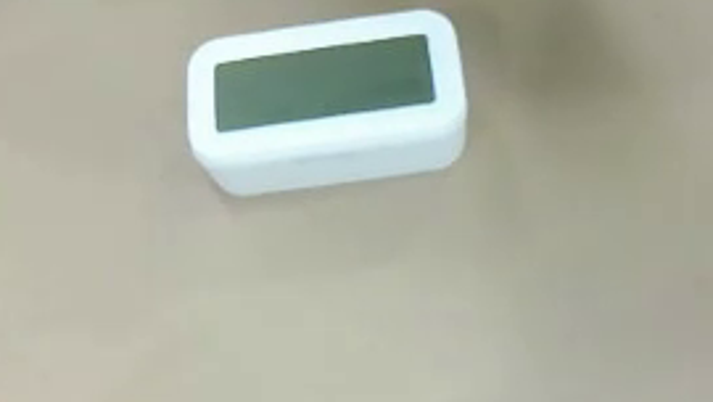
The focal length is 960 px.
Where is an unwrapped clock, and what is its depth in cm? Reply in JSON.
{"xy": [326, 104], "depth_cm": 41.7}
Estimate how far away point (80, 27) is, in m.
0.51
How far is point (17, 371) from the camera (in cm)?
42.8
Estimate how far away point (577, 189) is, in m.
0.43
